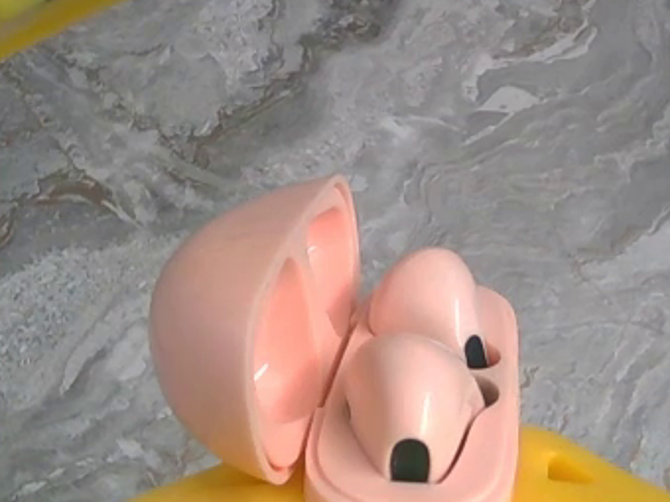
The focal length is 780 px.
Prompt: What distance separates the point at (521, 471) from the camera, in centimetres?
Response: 7.8 centimetres.

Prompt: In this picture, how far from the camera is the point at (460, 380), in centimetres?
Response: 7.6 centimetres.

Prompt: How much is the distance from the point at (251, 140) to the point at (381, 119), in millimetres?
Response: 68 millimetres.

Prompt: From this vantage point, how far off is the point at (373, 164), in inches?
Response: 14.5 inches.

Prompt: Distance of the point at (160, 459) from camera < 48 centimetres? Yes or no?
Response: Yes.

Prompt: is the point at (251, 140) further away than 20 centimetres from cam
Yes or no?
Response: Yes.

